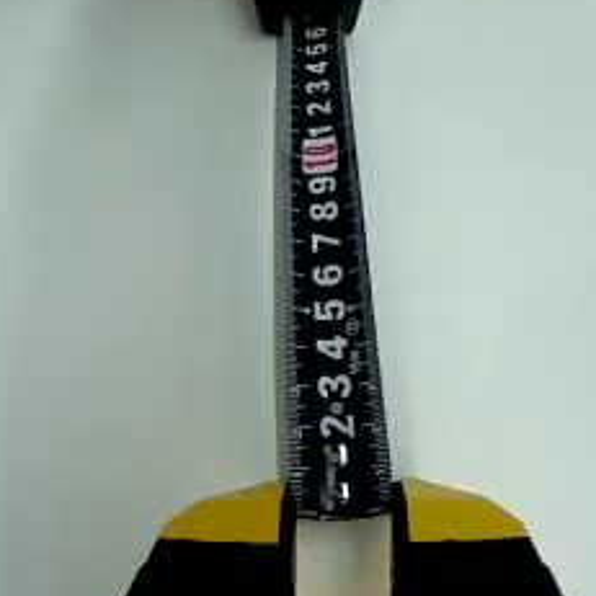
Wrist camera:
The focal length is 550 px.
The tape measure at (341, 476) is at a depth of 0.115 m.
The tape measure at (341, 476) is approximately 0.022 m in width.
